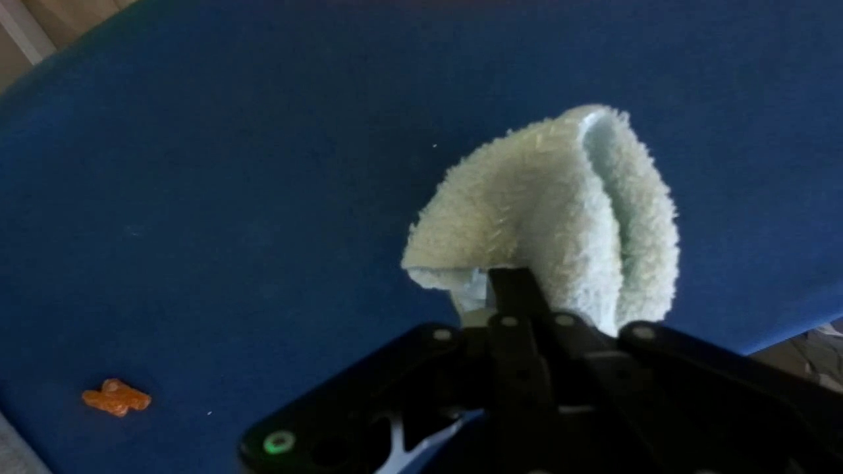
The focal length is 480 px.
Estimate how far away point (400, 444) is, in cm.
10.8
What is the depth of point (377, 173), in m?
0.277
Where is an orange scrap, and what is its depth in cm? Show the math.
Position in the image: (116, 397)
Opposite edges: (94, 389), (146, 409)
Apparent size = √((146 - 94)² + (409 - 389)²) = 56 px
Actual size ≈ 3.8 cm
Distance from the camera = focal length · actual size / apparent size = 480 · 3.8 / 56 = 32.6 cm
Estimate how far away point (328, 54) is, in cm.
26.1
